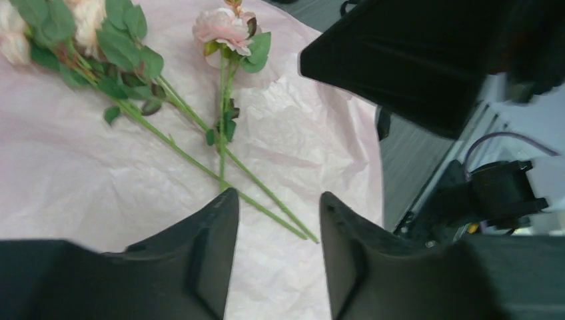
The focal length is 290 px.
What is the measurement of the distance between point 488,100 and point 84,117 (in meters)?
0.759

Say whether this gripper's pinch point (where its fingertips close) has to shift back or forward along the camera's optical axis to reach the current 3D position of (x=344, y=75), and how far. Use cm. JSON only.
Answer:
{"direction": "back", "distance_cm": 1.8}

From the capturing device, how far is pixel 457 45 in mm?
99

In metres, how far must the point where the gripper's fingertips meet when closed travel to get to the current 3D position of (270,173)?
0.242

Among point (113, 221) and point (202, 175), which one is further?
point (202, 175)

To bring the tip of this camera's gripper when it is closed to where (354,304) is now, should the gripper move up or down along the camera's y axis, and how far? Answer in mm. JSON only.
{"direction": "down", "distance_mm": 20}

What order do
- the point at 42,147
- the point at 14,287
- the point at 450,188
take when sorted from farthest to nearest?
the point at 450,188 > the point at 42,147 > the point at 14,287

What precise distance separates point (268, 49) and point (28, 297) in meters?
0.392

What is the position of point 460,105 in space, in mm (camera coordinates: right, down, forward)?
(66, -21, 106)

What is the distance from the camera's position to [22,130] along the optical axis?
0.300m

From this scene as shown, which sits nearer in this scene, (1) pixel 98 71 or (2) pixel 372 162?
(1) pixel 98 71

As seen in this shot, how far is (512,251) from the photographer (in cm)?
3.3

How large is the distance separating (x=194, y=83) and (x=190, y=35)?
0.081 metres

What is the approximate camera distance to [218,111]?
394 millimetres

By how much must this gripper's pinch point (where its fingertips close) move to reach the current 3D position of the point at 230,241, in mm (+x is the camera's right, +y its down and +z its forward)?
(-20, 16, -26)

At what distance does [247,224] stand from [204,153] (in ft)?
0.347

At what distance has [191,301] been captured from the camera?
0.239 ft

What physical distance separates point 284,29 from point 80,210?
38.3 cm

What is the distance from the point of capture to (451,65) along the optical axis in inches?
4.07

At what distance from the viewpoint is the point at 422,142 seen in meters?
0.522

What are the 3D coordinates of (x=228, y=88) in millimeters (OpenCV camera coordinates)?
(-71, -97, 380)

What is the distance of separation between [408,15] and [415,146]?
0.452m

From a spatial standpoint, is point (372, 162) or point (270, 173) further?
point (372, 162)

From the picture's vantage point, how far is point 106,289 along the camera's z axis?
0.142 feet

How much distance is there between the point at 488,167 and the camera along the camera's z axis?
0.394 m

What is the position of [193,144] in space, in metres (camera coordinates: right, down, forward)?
(-0.114, -0.022, 0.367)

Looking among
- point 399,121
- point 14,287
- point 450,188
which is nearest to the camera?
point 14,287
